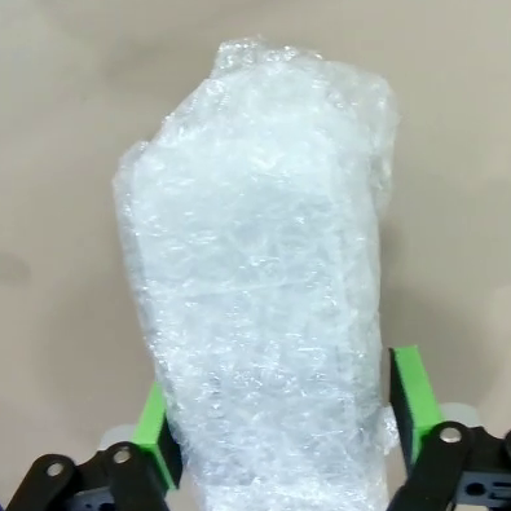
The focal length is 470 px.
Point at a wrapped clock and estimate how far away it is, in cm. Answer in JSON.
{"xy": [261, 277], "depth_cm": 10.0}
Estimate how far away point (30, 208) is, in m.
0.18
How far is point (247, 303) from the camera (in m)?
0.10
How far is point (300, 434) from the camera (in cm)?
10.9
